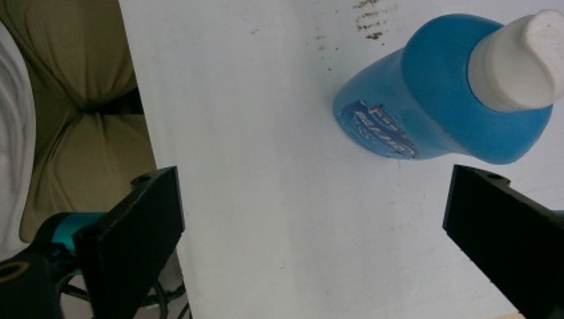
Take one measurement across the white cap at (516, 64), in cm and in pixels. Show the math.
Real size ~ 3.2 cm
Edge pixels: (516, 20), (516, 109)
Size in the image = 109 - 20 = 89 px
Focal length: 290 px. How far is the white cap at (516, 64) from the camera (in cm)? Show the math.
Depth = focal length * real size / size in the image = 290 * 3.2 / 89 = 10.4 cm
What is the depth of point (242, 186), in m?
0.283
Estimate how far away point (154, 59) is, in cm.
27.8
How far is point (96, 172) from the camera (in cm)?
39.2
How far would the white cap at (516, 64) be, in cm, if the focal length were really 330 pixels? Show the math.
Depth = focal length * real size / size in the image = 330 * 3.2 / 89 = 11.9 cm
